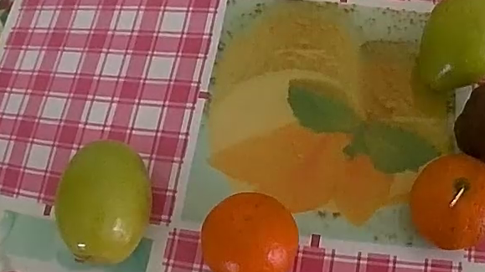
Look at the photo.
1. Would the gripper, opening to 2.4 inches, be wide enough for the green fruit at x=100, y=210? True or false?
true
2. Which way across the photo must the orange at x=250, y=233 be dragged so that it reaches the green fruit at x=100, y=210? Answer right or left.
left
